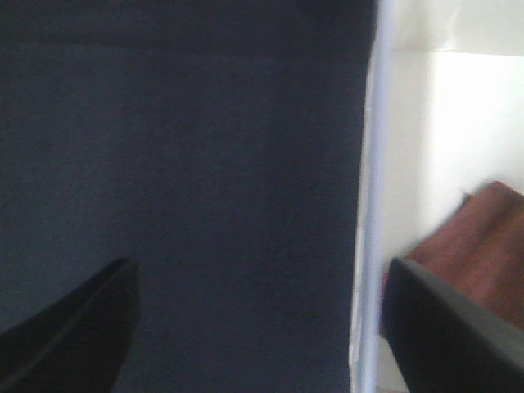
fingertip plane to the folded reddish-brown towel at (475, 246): 22cm
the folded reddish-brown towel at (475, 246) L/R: Right
